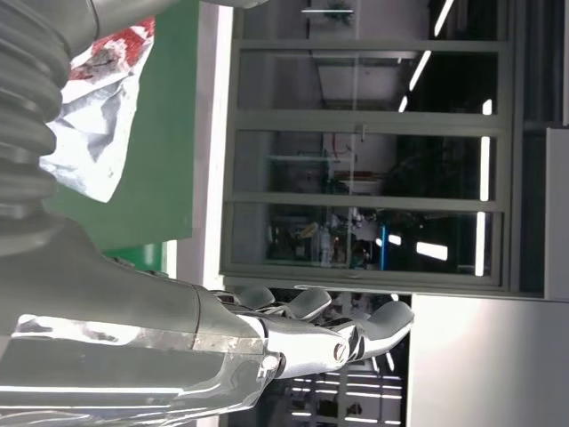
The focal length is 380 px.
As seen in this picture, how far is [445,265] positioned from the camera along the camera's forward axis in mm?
2453

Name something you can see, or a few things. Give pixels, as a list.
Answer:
- parcel [100,116]

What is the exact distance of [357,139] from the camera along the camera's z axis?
271.6cm

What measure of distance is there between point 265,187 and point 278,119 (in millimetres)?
511

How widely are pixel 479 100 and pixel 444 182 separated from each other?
0.625 meters

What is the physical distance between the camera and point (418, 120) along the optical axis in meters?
2.609

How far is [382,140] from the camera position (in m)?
2.671

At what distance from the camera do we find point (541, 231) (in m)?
2.294

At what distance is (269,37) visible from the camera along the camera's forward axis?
292.3 centimetres

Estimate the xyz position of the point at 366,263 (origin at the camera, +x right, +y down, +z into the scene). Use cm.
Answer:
(56.7, 34.4, 258.6)

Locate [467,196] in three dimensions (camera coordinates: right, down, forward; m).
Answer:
(1.225, -0.117, 2.473)

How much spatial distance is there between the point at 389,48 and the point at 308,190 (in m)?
1.169

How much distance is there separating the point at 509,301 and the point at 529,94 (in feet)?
4.512

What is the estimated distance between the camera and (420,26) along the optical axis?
2717 millimetres

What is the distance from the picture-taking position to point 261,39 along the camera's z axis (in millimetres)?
2921
